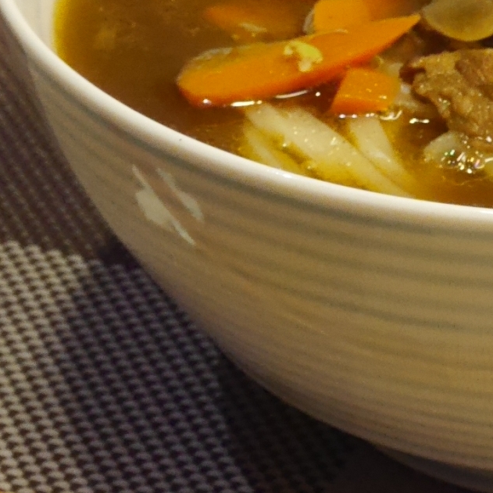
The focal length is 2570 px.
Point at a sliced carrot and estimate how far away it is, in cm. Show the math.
Position in the image: (284, 63)
Endpoints: (180, 88), (412, 26)
Size in pixels = sqrt((412 - 180)^2 + (88 - 26)^2) = 240 px
Real size: about 3.7 cm
Depth = focal length * real size / size in pixels = 2570 * 3.7 / 240 = 39.6 cm
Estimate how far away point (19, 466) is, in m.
0.391
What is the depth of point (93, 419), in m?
0.400
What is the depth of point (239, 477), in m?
0.389
